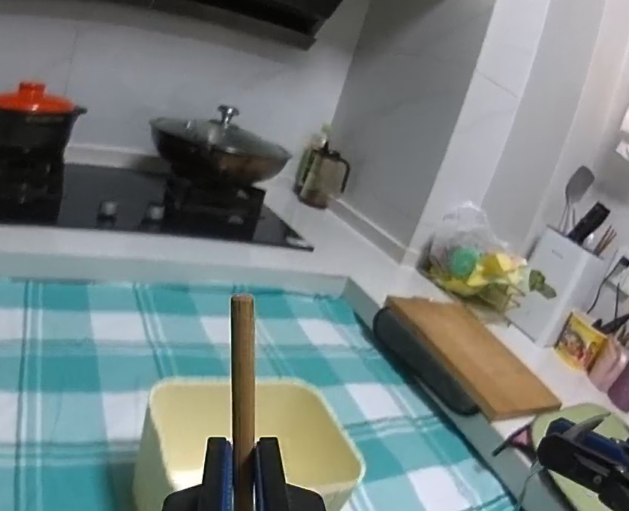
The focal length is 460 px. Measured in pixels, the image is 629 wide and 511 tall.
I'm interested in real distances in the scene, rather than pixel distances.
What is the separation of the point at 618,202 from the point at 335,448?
1.011 metres

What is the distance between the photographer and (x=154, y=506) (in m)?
0.297

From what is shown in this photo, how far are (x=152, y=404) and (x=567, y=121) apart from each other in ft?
3.506

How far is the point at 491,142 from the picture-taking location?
1.082 metres

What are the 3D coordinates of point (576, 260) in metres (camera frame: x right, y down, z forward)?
(0.593, -0.014, 0.928)

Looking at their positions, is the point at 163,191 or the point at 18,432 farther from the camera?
the point at 163,191

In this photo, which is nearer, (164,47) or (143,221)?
(143,221)

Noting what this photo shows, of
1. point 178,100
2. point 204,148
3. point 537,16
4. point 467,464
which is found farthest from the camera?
point 178,100

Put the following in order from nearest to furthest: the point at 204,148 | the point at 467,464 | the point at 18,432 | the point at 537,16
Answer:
the point at 18,432, the point at 467,464, the point at 204,148, the point at 537,16

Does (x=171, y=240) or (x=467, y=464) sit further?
(x=171, y=240)

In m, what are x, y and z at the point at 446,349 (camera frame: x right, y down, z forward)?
(0.214, 0.143, 0.715)

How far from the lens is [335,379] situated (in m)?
0.671

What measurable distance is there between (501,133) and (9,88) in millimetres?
1222

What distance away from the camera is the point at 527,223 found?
104.4 cm

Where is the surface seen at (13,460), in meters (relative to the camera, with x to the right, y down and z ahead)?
(-0.282, 0.188, 0.340)

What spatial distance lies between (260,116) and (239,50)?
0.208 metres

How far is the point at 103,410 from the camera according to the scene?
450 mm

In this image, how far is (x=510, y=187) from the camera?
1.090 m

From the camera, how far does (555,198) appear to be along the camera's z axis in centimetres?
103.0

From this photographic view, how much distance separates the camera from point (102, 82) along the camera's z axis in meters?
1.048

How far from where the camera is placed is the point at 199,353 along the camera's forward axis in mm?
613

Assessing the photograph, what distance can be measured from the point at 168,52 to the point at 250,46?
0.227m

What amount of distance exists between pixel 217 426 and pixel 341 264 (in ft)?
2.007
